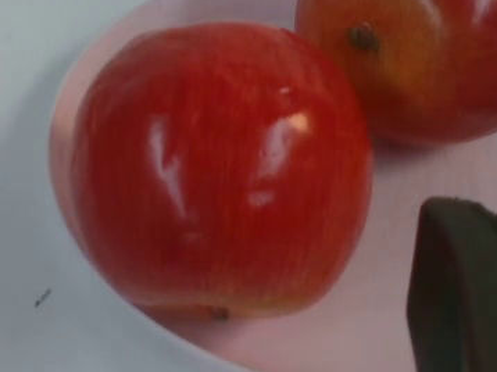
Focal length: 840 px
[request] Does the apple at pixel (224, 158) have a width larger than 40 millimetres?
A: Yes
B: No
[reply] A: Yes
[request] Depth estimate for the pink plate, please.
A: 490 millimetres
B: 237 millimetres
[reply] B: 237 millimetres
